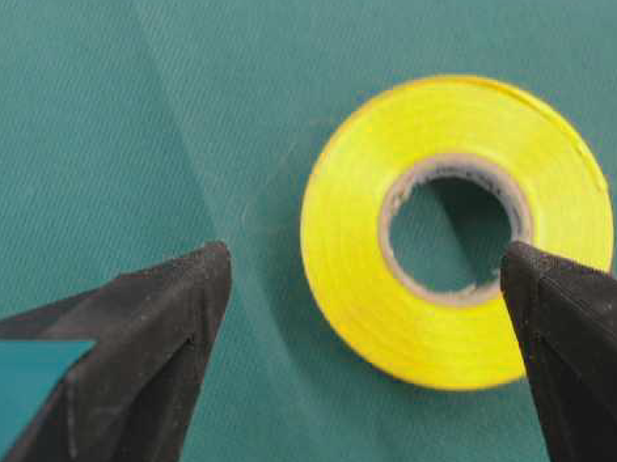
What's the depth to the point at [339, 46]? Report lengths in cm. 22.3 cm.
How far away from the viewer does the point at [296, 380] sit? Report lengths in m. 0.213 m.
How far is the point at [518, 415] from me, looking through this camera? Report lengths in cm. 20.6 cm.
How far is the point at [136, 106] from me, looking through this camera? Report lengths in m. 0.226 m.
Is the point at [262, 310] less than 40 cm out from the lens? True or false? True.
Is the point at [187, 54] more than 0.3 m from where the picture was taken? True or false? False.
